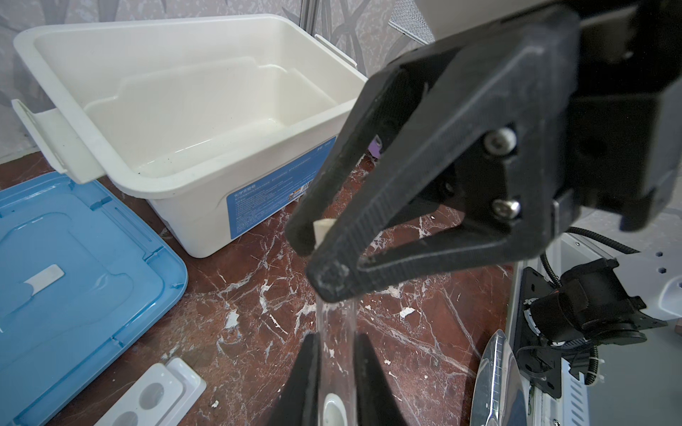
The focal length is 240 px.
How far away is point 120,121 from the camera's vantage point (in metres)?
0.316

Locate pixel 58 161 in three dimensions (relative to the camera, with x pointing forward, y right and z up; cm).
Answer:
(18.6, -21.9, 3.7)

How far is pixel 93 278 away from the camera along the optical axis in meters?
0.274

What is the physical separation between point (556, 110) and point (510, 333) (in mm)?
436

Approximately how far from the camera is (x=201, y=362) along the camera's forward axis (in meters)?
0.264

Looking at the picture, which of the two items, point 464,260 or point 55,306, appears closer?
point 464,260

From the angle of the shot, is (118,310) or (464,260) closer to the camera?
(464,260)

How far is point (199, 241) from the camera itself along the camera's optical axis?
28.0 centimetres

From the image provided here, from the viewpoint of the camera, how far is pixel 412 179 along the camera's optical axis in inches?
2.52

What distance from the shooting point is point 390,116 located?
99 millimetres

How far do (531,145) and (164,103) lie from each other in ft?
1.424

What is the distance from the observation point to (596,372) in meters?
0.384

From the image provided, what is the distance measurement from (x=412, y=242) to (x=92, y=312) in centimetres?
35.3

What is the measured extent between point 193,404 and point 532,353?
18.01 inches

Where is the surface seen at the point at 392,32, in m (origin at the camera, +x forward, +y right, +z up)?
(0.580, 0.128, 0.408)

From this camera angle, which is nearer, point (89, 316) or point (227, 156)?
point (227, 156)

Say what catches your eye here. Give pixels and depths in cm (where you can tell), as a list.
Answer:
- clear tube (334, 317)
- bin (191, 220): 24.0 cm

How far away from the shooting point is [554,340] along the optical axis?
369 mm
